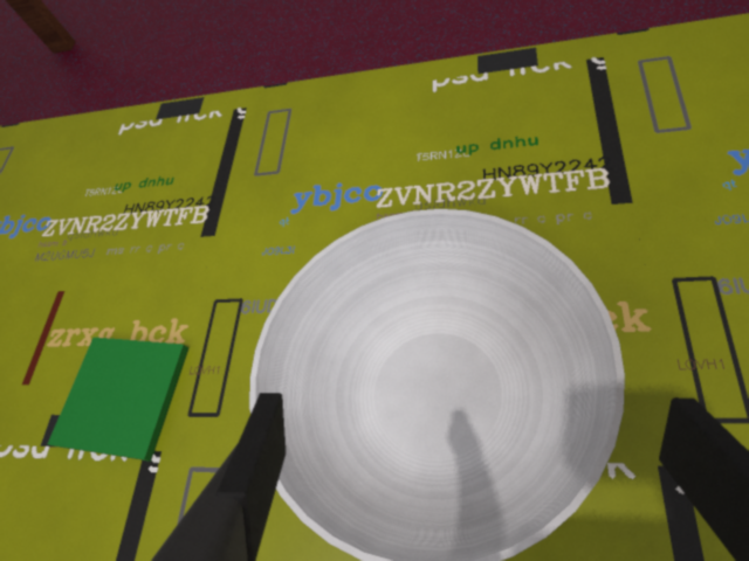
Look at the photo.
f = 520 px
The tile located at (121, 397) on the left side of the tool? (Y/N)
Y
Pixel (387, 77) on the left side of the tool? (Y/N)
Y
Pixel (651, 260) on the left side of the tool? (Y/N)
N
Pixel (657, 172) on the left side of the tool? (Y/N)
N
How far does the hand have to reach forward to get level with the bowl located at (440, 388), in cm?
approx. 16 centimeters
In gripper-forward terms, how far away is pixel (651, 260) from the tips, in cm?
approx. 20 centimeters
